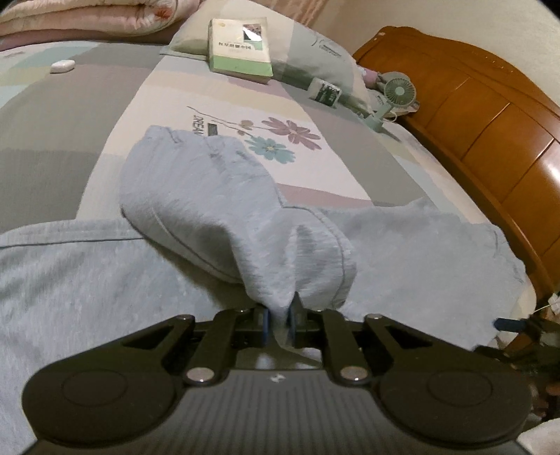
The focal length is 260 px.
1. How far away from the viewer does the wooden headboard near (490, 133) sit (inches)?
I'd estimate 27.9 in.
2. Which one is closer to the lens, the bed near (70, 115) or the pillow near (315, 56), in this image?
The bed sits closer.
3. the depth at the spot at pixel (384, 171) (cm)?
Approximately 47.2 cm.
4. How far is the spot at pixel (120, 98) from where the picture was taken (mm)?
Close to 290 mm.
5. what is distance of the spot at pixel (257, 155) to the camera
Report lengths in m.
The camera is 0.316 m from the spot at pixel (257, 155).
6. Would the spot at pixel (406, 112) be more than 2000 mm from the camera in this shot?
No
